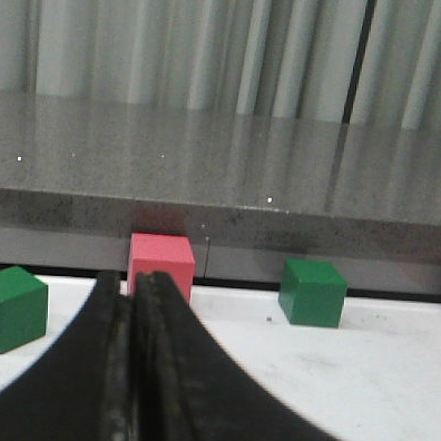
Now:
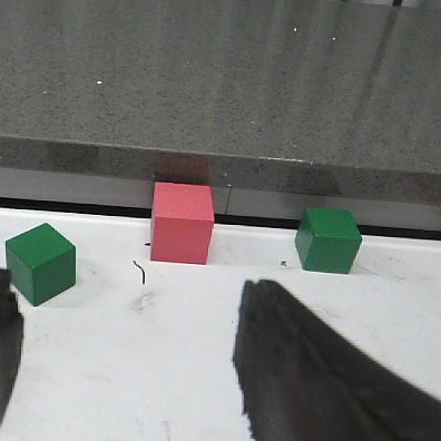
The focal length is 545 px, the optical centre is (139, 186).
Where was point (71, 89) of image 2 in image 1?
[46, 158]
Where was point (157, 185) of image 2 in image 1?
[134, 236]
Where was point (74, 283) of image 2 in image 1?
[44, 334]
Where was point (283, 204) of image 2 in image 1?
[264, 265]
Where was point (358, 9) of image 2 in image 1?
[311, 123]
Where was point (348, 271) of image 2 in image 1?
[337, 325]
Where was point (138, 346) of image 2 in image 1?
hidden
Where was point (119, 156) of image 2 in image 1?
[94, 207]
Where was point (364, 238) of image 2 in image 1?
[348, 297]
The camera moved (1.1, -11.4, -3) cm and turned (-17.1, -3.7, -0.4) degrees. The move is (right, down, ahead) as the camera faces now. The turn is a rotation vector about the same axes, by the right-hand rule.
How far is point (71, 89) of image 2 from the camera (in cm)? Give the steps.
In image 1: (46, 158)
Lens distortion: small
Corrected for the turn = (46, 158) rotated by (17.1, 3.7, 0.4) degrees = (78, -12)
Shift in y = -12 − 89 = -101 px
Pixels from centre = -12 − 186 = -198 px
Depth = (focal length × move down − pixels from centre × move ahead) / shift = (545 × (-11.4) − (-198) × (-3)) / (-101) = (-6213 − 594) / (-101) = -6807 / (-101) = 67.4 cm
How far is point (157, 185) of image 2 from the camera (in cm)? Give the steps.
In image 1: (134, 236)
Lens distortion: small
Corrected for the turn = (134, 236) rotated by (17.1, 3.7, 0.4) degrees = (170, 72)
Shift in y = 72 − 185 = -113 px
Pixels from centre = 72 − 186 = -114 px
Depth = (focal length × move down − pixels from centre × move ahead) / shift = (545 × (-11.4) − (-114) × (-3)) / (-113) = (-6213 − 342) / (-113) = -6555 / (-113) = 58.0 cm
